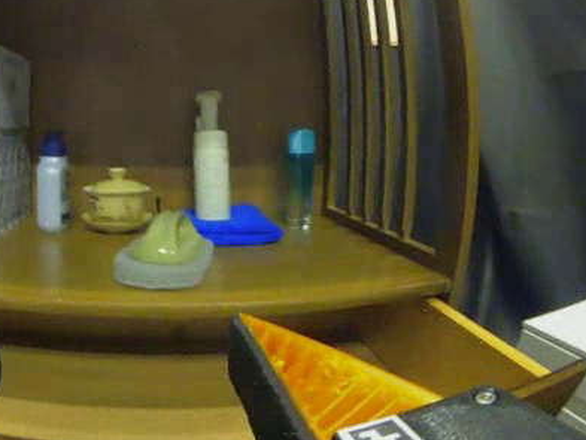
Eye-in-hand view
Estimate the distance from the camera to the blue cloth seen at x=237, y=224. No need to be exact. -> Relative to the camera, the blue cloth seen at x=237, y=224 sits at a depth of 56 centimeters.
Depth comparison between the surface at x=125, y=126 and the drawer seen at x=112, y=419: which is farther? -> In this photo, of the surface at x=125, y=126 and the drawer seen at x=112, y=419, the more distant one is the surface at x=125, y=126.
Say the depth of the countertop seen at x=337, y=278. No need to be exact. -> The countertop seen at x=337, y=278 lies at roughly 44 centimeters from the camera.
